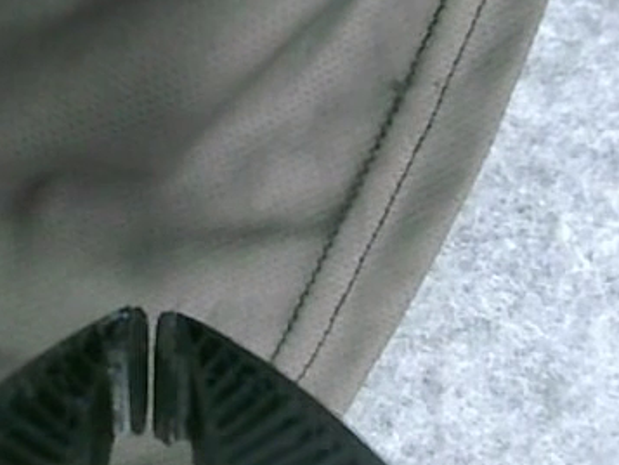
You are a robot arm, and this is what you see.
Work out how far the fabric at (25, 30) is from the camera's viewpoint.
137 mm
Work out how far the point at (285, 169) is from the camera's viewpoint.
146 mm
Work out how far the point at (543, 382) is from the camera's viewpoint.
161 mm
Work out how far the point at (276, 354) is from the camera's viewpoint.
151 mm
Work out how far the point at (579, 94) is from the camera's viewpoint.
150 mm
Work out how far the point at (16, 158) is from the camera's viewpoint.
139 mm
